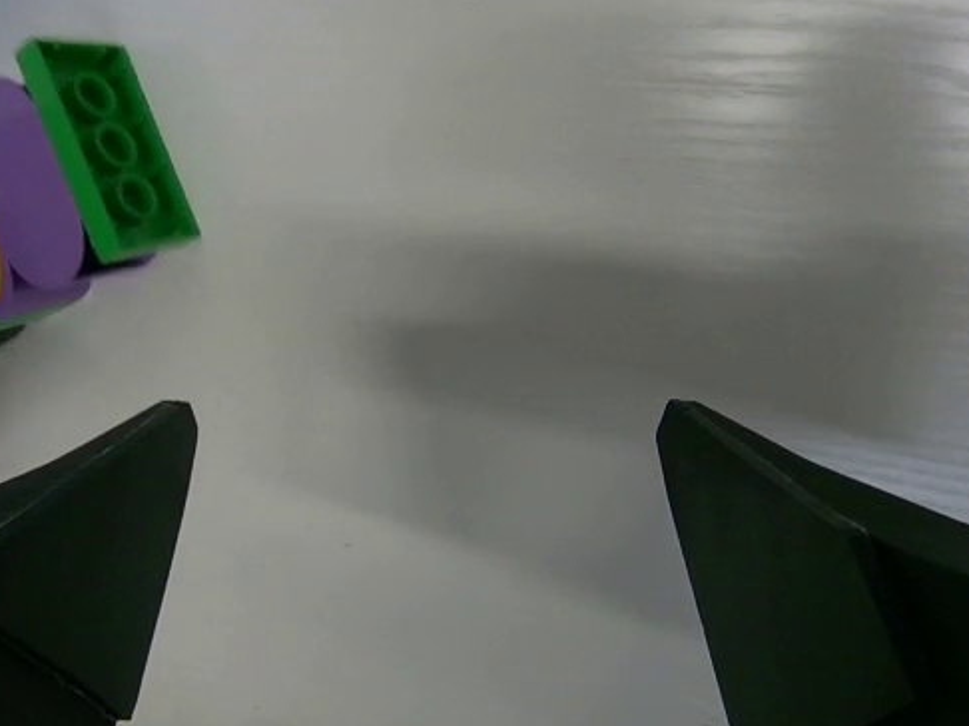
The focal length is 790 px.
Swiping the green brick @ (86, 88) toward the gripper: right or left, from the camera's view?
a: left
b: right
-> b
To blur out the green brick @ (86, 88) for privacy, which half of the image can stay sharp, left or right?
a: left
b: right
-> b
